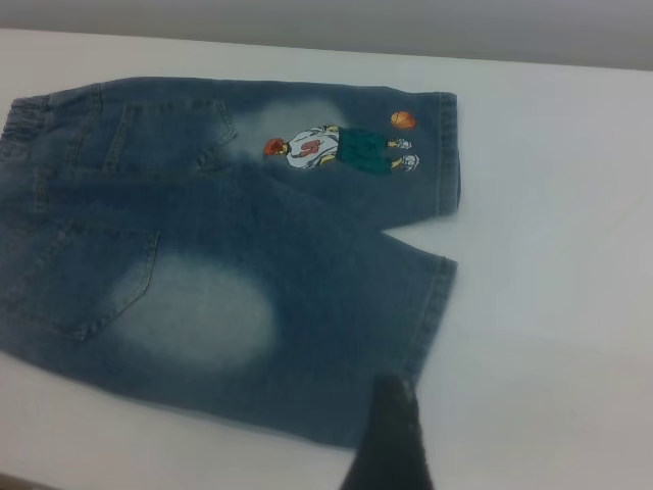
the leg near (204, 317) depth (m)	0.497
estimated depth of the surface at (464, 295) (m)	0.497
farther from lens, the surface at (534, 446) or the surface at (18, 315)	surface at (18, 315)
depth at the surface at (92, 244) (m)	0.567
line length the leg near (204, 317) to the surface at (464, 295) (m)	0.209
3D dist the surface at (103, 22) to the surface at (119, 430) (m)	0.640
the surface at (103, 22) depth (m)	0.882
